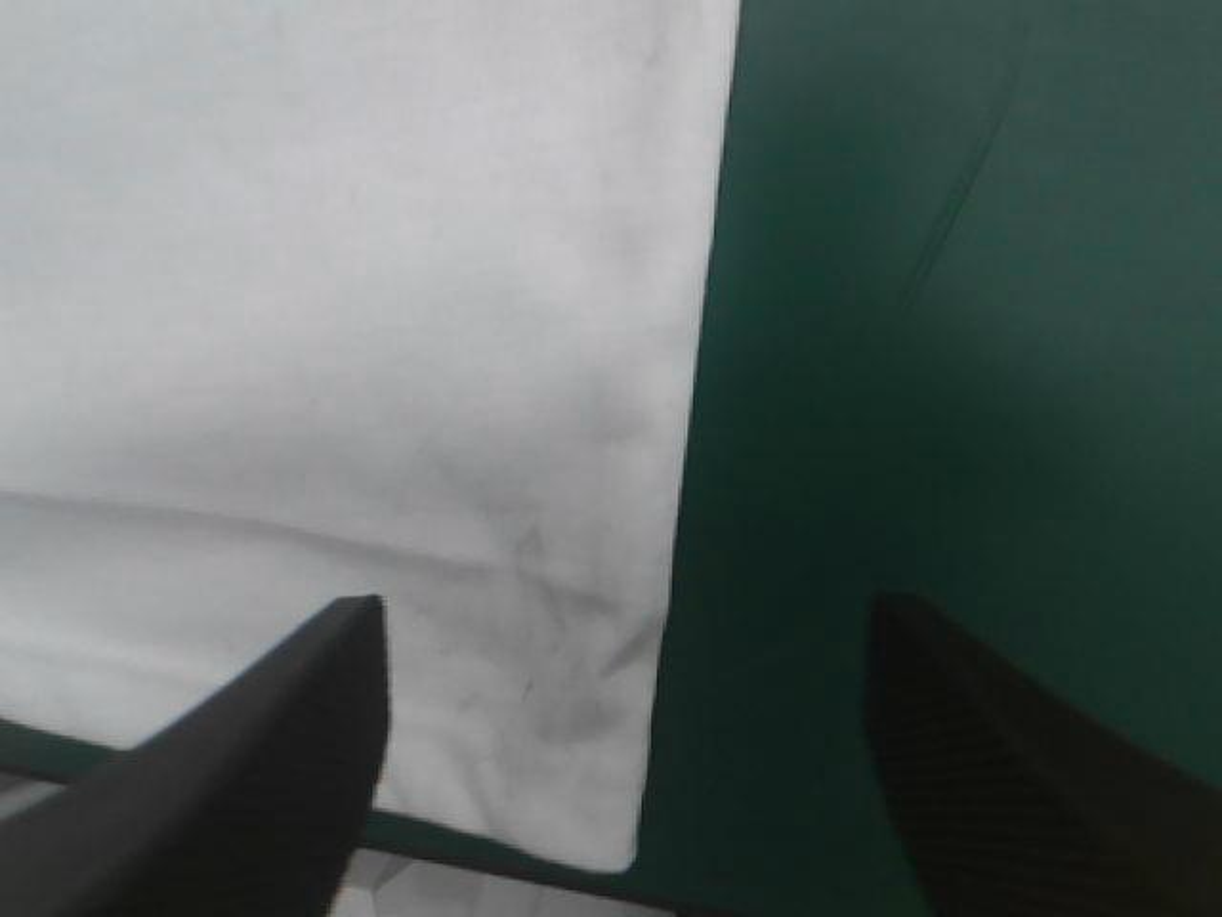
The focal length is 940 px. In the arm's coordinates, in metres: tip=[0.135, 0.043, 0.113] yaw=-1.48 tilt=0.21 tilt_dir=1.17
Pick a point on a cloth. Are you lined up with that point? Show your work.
Cloth: pixel (354, 266)
Spot straight below the gripper: (658, 548)
Error right in the image ≈ -0.052 m
Error up in the image ≈ 0.045 m
Image right, in the arm's axes = (cos(yaw), sin(yaw)) = (cos(-1.48), sin(-1.48)) = (0.091, -0.996)
Image up, in the arm's axes = (-sin(yaw), cos(yaw)) = (0.996, 0.091)
Move = error right × image right + error up × image up = -0.052 × (0.091, -0.996) + 0.045 × (0.996, 0.091) = (0.040, 0.056) m
Goal = tip + move = (0.135, 0.043) + (0.040, 0.056) = (0.175, 0.099) m
Distance to move = √(0.040² + 0.056²) = 0.069 m
Lined up (within 0.02 m)? 0.069 ≥ 0.02, so no
